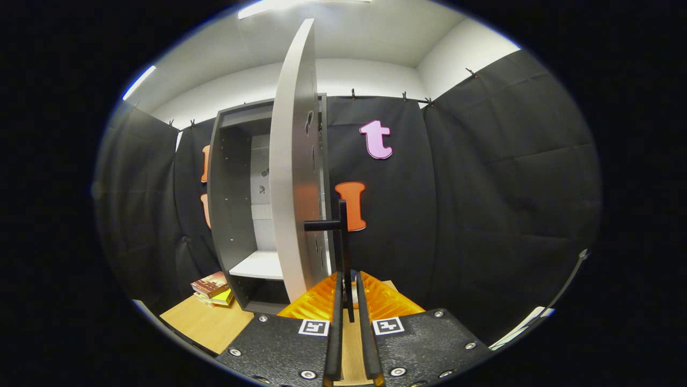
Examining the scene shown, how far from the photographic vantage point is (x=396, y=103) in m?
0.938

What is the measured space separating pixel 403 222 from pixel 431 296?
630 millimetres

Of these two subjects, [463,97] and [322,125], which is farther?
[463,97]

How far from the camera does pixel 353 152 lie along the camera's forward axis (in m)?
0.921

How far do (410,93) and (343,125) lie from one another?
797 millimetres

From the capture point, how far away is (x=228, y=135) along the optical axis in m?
0.474

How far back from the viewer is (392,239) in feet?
3.032

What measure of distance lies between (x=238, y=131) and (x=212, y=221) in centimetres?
40.0

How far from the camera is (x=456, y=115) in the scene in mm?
749

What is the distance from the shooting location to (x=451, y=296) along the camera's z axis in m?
0.745

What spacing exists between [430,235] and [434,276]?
0.316 meters

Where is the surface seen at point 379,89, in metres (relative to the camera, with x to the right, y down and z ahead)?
(0.245, -1.015, 1.123)

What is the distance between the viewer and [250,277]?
585mm

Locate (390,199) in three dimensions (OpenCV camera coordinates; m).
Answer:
(0.223, -0.005, 0.928)

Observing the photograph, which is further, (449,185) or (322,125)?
(449,185)

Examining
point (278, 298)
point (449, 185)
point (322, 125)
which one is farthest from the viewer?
point (449, 185)

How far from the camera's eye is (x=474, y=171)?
0.707 m

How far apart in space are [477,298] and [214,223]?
1.182 metres

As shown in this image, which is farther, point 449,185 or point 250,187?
point 449,185

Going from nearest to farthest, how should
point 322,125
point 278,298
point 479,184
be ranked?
1. point 322,125
2. point 278,298
3. point 479,184

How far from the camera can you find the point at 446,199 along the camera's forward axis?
88.6 cm

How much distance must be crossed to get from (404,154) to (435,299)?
3.464ft

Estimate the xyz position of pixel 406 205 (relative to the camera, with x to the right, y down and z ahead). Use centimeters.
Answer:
(31.2, 2.8, 92.9)
